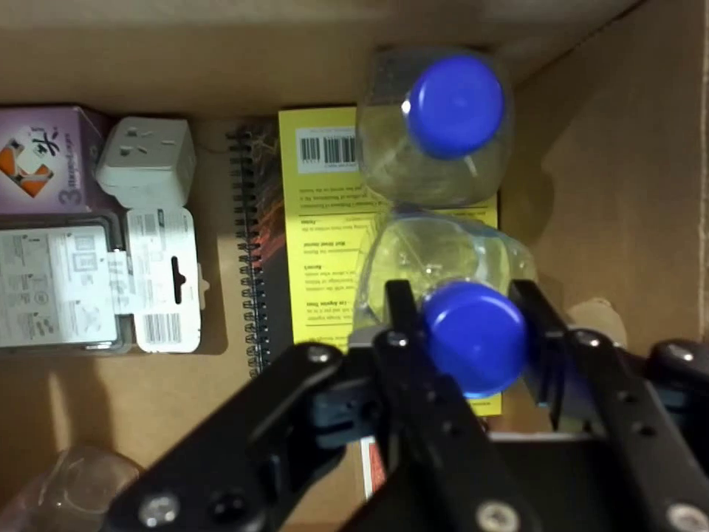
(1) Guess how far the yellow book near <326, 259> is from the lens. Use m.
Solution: around 0.354m
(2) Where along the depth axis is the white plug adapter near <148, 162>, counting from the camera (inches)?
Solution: around 13.0in
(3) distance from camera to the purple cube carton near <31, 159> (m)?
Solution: around 0.322m
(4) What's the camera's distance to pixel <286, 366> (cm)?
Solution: around 11.6cm
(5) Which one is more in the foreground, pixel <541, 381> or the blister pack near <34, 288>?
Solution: pixel <541, 381>
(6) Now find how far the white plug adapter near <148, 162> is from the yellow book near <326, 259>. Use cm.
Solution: around 12.4cm
